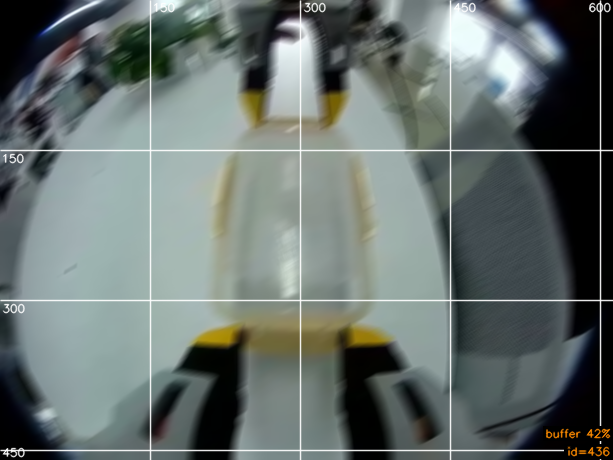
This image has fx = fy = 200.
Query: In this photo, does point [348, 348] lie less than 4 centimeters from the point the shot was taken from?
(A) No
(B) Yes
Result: A
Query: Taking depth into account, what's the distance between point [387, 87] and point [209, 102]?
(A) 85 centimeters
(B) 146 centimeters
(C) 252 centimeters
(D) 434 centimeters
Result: C
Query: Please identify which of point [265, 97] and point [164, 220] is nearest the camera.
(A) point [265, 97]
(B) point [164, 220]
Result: A
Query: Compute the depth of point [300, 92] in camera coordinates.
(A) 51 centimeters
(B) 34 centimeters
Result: B
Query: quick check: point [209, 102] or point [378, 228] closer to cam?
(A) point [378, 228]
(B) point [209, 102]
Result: A
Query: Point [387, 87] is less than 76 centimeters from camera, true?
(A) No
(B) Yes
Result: A
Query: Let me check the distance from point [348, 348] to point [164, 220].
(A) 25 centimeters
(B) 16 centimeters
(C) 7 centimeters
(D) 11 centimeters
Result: A
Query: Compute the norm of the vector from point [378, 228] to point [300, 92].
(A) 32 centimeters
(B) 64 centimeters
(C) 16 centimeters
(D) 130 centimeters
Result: A
